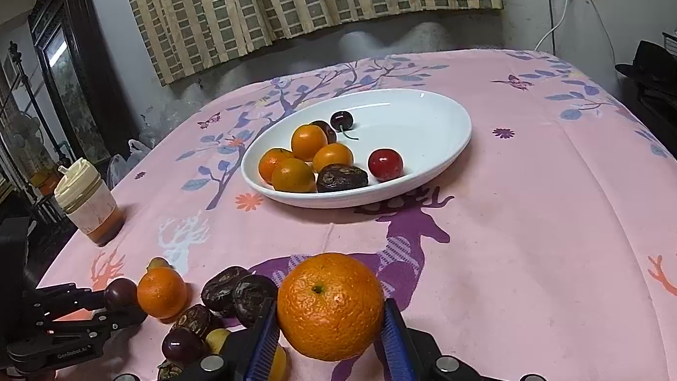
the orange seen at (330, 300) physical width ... 3.9 cm
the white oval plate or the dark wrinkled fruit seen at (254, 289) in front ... the dark wrinkled fruit
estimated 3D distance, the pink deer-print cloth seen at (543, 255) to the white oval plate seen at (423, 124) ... 21.8 cm
